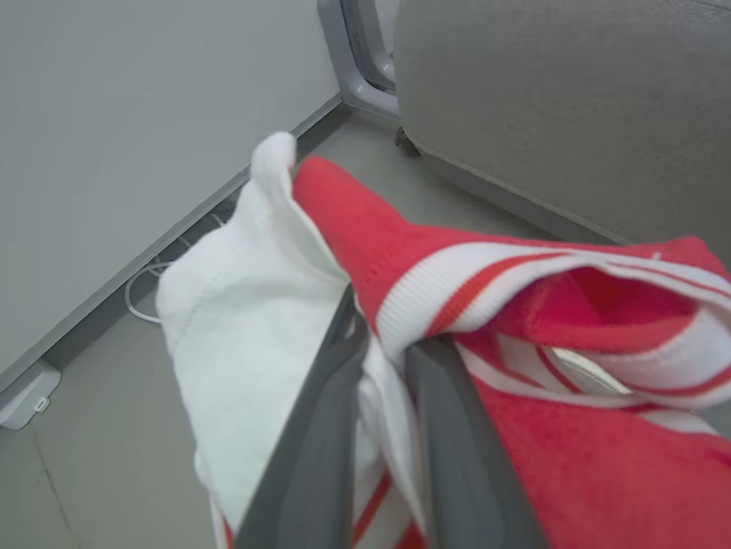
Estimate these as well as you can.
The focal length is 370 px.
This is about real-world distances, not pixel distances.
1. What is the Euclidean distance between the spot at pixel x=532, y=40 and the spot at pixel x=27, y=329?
69 cm
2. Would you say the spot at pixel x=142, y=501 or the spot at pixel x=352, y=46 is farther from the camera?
The spot at pixel x=352, y=46
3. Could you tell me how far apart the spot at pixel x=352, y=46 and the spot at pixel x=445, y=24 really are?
37 cm
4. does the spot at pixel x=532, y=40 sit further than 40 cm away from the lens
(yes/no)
No
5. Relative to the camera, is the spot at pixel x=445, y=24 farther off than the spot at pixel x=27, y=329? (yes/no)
No
